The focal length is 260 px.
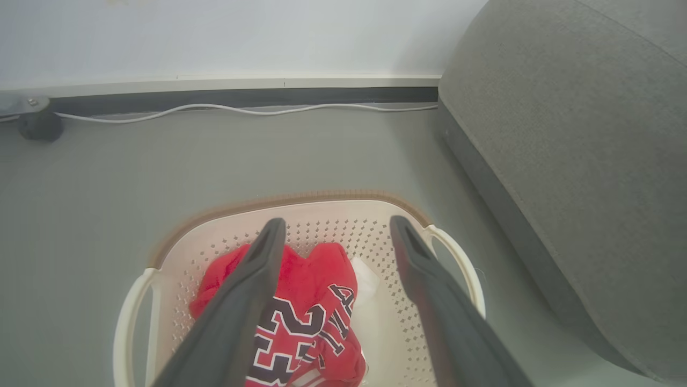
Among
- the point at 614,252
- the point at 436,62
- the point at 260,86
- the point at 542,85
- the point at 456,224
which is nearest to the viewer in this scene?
the point at 614,252

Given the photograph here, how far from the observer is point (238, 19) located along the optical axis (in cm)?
46.3

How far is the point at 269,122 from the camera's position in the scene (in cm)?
58.6

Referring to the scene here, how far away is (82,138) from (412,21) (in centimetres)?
70.8

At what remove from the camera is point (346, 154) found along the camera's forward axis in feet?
1.859

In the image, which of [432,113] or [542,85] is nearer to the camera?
[542,85]

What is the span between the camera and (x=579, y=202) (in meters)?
0.306

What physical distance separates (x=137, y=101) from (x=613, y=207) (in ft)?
2.620

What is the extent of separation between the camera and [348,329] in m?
0.319

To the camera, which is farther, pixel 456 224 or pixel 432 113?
pixel 432 113

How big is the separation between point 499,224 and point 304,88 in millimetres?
501

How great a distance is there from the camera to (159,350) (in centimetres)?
21.8

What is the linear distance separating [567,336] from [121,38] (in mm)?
916

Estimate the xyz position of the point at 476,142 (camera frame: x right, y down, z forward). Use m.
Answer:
(0.232, -0.109, 0.456)

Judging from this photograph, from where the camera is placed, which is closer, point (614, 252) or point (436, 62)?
point (614, 252)

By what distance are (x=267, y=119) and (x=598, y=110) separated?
560mm

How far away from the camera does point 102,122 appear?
1.693 ft

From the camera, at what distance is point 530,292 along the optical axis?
447mm

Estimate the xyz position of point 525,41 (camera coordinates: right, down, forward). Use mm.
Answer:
(251, -226, 352)

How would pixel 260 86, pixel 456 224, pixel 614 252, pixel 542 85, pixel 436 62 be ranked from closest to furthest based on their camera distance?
pixel 614 252 < pixel 542 85 < pixel 456 224 < pixel 260 86 < pixel 436 62

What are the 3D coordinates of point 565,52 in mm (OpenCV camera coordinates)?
(271, -186, 307)

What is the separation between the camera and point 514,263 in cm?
47.4

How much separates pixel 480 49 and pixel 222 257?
505 millimetres
